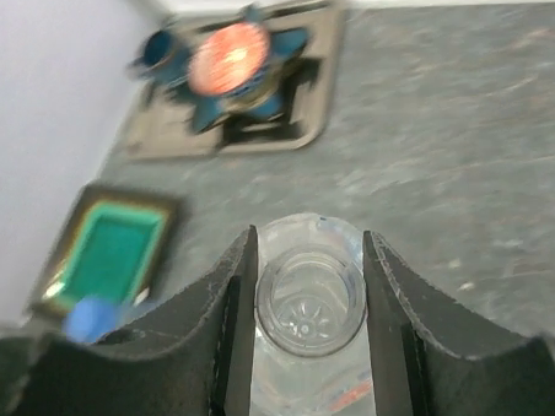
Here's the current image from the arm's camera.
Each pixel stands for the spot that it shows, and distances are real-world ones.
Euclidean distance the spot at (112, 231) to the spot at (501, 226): 0.53 m
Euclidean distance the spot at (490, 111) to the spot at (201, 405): 0.52 m
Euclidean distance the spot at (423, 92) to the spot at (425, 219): 0.16 m
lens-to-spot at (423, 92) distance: 0.56 m
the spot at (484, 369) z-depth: 0.04 m
